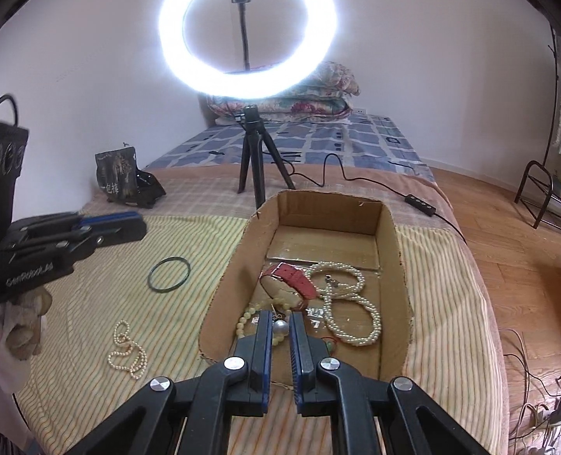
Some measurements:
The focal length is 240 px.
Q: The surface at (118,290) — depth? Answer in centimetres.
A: Its depth is about 29.8 cm.
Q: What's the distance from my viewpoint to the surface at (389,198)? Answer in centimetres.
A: 45.4 cm, roughly.
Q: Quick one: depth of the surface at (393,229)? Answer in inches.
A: About 10.7 in from the camera.
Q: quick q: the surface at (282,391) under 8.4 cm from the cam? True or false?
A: False
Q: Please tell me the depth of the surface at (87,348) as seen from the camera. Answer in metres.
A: Estimated at 0.215 m.
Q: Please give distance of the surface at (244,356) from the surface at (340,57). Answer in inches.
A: I'd say 65.8 in.
